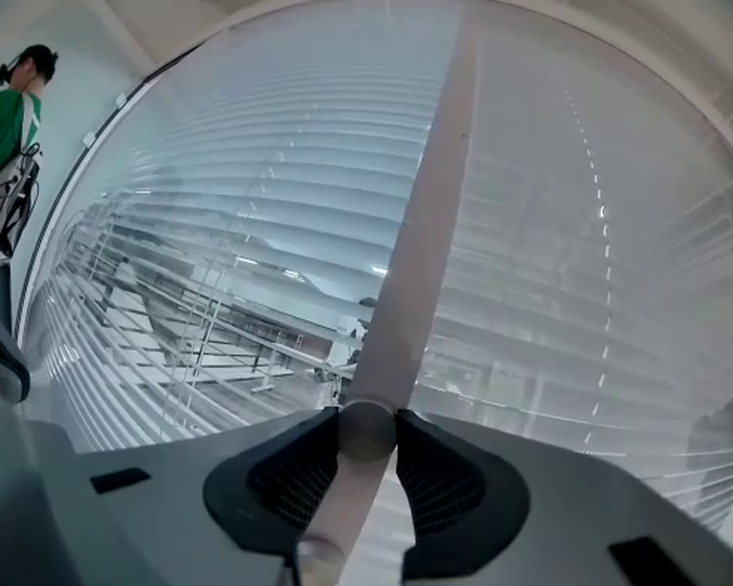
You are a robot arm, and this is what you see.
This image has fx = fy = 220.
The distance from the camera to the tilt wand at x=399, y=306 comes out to twelve centimetres.
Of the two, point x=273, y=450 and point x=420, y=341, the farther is point x=420, y=341.
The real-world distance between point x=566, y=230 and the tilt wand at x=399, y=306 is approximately sixteen centimetres.
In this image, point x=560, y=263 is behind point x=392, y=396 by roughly three centimetres.
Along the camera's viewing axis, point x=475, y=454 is six centimetres out.
